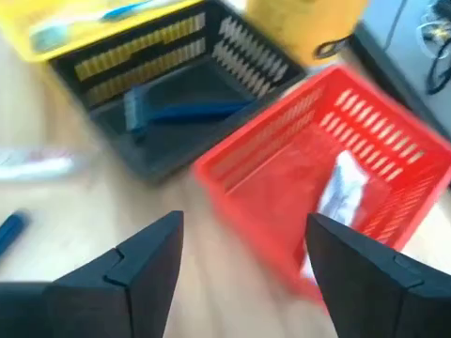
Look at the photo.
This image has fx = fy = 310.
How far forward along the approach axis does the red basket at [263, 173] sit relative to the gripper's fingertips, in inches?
5.0 inches
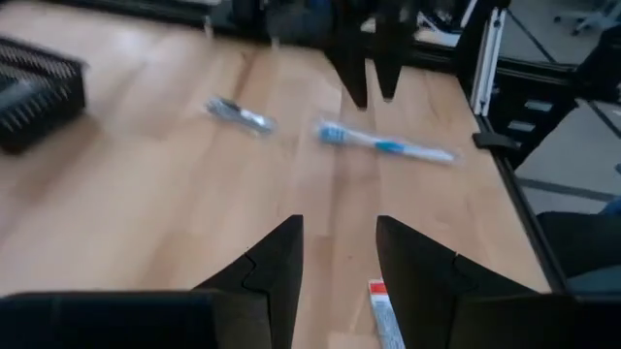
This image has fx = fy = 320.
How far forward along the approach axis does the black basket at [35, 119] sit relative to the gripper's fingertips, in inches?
7.6 inches
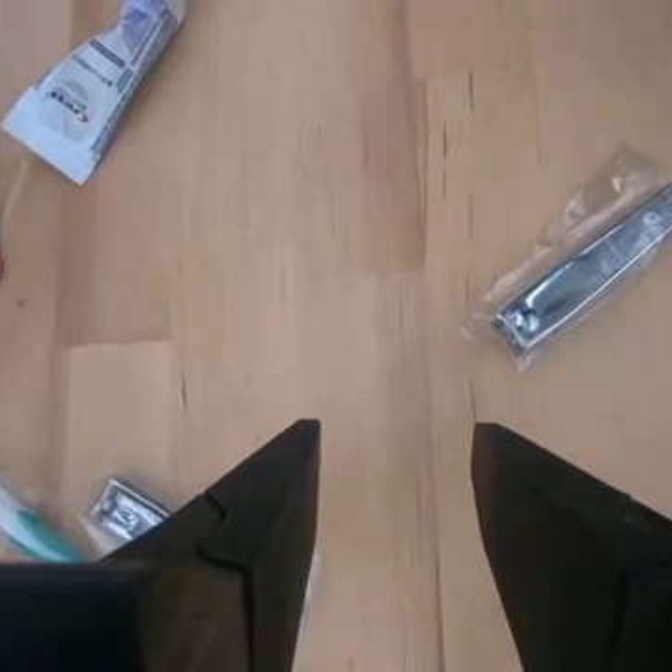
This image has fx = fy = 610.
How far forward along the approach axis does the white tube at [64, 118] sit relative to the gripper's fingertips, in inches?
5.8 inches
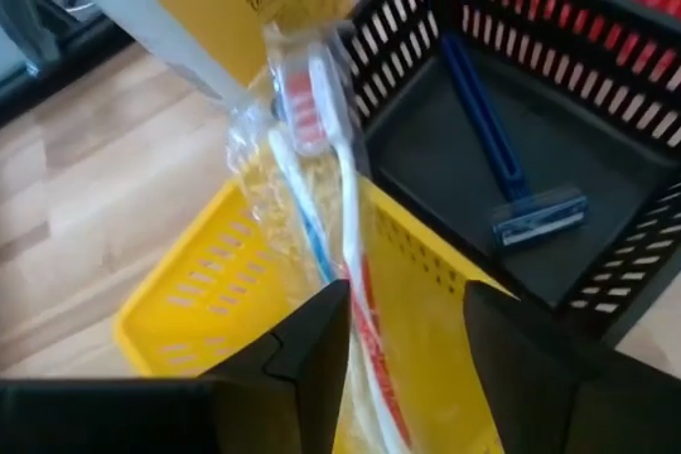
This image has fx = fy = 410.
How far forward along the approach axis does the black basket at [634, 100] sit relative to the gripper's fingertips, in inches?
3.5 inches
